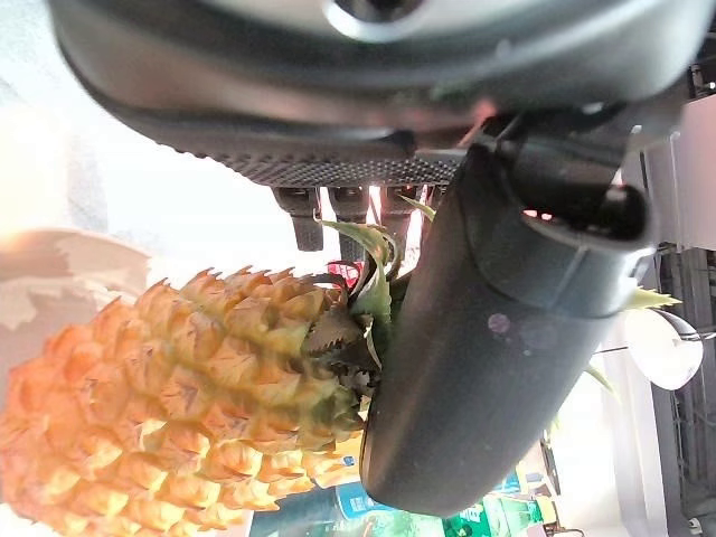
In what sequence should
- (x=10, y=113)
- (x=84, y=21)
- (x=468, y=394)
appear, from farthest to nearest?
(x=10, y=113)
(x=468, y=394)
(x=84, y=21)

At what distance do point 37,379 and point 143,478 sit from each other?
0.144 feet

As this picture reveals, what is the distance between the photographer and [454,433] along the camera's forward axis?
6.8 centimetres

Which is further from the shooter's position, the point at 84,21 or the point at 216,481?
the point at 216,481

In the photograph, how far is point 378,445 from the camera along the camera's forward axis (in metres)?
0.08

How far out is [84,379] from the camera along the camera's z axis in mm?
93

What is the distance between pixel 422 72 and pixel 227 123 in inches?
1.22

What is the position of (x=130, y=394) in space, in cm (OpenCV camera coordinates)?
(-6.3, 2.8, 8.9)

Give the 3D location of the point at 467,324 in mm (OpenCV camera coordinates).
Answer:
(15, 7, 56)

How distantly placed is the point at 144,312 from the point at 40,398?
0.04 metres

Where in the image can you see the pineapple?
(168, 415)

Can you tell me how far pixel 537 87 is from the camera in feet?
0.15

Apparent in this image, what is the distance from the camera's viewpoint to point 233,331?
0.09 m

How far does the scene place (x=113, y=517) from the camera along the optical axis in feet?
0.30

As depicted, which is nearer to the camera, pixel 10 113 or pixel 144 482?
pixel 144 482

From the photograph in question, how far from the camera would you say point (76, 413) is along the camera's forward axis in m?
0.09

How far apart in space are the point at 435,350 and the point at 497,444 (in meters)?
0.03

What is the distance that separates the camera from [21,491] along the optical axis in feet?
0.30
